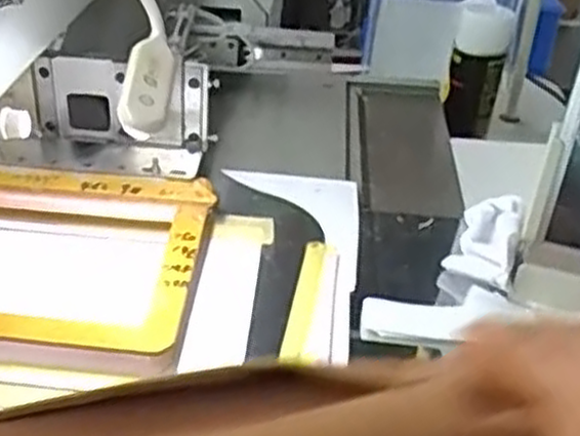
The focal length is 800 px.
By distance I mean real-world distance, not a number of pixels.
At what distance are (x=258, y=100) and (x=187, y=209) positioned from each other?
310mm

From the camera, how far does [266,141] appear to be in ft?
2.911

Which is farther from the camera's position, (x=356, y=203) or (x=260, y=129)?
(x=260, y=129)

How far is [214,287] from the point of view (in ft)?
2.140

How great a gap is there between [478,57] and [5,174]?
580mm

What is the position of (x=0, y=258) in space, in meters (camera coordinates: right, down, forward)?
(-0.251, 0.034, 0.671)

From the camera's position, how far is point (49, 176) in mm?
672

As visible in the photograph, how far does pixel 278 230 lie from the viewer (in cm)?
68.5

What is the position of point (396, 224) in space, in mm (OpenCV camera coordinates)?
(92, 7, 723)

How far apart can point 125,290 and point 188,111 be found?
0.561 ft

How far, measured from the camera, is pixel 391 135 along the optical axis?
99.9cm

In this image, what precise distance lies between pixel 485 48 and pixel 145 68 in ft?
1.949

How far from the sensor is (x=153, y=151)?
0.703 metres

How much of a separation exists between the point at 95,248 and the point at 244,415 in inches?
18.17

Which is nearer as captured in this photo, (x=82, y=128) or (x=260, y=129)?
(x=82, y=128)

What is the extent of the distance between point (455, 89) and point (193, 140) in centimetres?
41.4

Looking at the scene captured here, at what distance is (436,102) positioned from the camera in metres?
1.000

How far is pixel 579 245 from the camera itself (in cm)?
61.8

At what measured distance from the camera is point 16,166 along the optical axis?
2.238 ft

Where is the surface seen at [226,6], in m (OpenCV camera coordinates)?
(-0.077, -0.244, 0.965)
